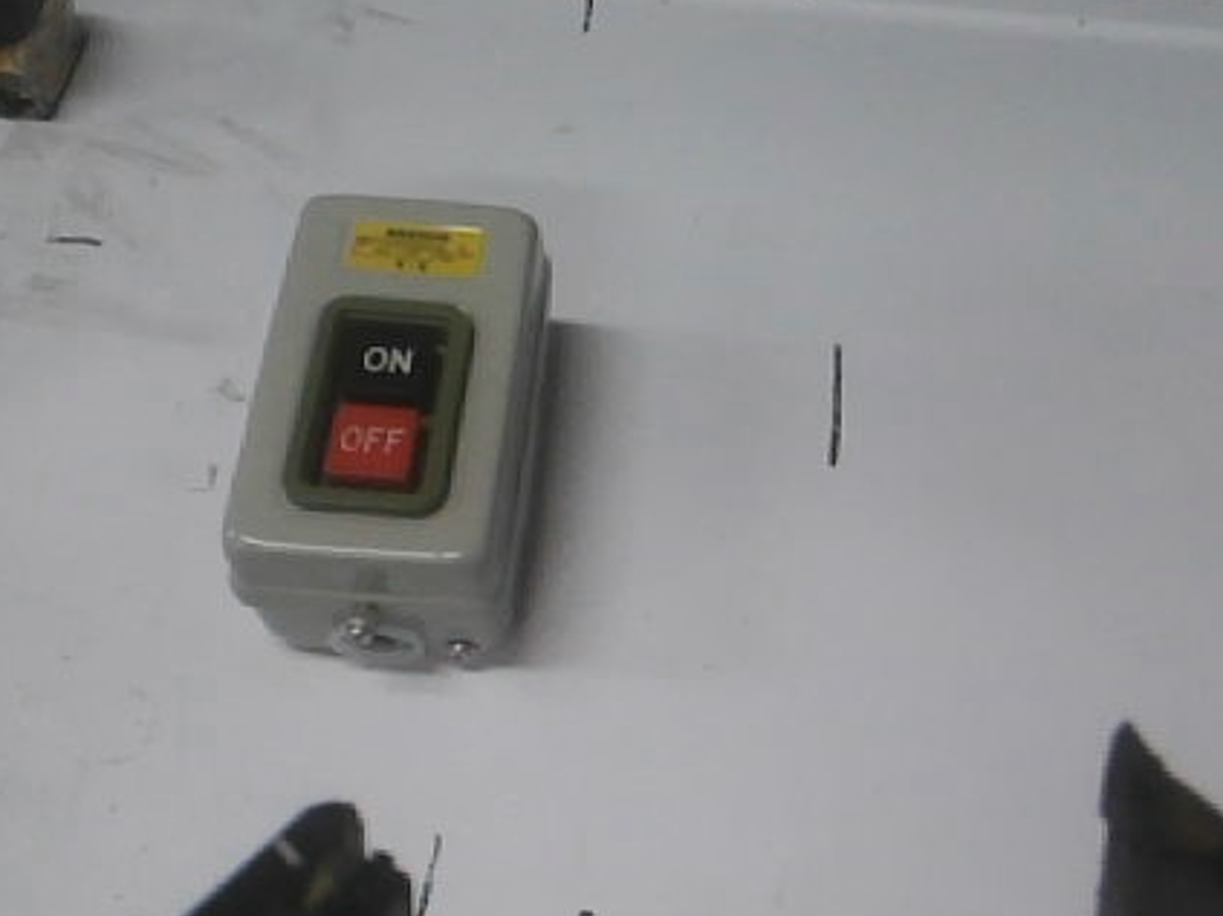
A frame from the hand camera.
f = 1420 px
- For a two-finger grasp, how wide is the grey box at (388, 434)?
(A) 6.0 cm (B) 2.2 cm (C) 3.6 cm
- A
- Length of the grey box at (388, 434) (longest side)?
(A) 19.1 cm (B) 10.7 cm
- B
